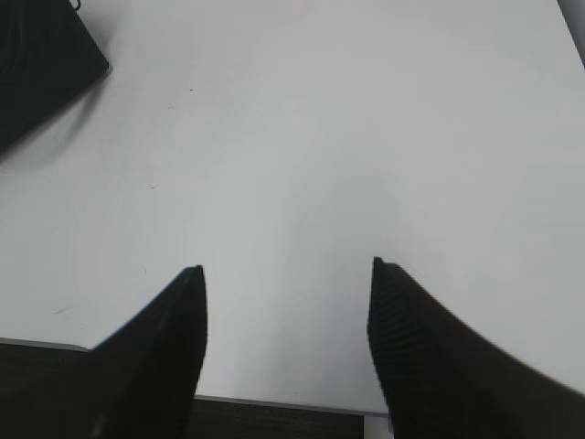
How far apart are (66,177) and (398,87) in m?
0.332

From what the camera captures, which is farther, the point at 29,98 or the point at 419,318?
the point at 29,98

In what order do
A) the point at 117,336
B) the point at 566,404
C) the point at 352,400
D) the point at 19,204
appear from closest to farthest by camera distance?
the point at 566,404, the point at 117,336, the point at 352,400, the point at 19,204

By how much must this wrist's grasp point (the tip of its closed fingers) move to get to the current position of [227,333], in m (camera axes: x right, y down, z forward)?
(-0.047, 0.069, 0.204)

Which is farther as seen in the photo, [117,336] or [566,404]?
[117,336]

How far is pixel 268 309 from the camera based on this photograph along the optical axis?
335mm

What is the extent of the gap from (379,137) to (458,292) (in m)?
0.163

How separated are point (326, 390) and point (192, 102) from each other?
0.302 metres

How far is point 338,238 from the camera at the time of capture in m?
0.368

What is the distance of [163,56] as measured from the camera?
49.6 centimetres

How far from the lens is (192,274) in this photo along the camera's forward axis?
10.8 cm

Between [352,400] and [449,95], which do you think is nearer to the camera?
[352,400]

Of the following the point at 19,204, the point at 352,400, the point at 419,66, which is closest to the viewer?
the point at 352,400

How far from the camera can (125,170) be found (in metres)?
0.408

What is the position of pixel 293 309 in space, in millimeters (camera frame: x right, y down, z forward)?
(0, 80, 335)

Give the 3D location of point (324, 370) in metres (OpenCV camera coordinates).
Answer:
(0.020, 0.116, 0.311)

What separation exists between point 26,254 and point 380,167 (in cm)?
30.4

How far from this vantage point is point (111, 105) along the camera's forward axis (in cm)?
45.3

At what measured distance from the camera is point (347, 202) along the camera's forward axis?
0.388 meters

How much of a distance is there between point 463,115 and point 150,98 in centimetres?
31.5

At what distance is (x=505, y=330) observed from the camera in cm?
32.4

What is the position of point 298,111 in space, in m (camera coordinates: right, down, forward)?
(0.004, -0.092, 0.452)

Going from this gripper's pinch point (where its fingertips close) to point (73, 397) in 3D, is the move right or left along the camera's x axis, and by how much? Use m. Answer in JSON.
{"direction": "left", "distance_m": 0.030}

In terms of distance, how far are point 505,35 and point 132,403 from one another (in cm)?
56.2

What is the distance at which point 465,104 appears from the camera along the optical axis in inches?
17.77

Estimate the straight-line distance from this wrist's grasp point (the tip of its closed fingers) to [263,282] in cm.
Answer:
23.0

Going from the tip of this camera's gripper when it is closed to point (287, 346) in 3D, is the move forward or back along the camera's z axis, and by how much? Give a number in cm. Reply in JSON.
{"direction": "forward", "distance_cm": 19.9}
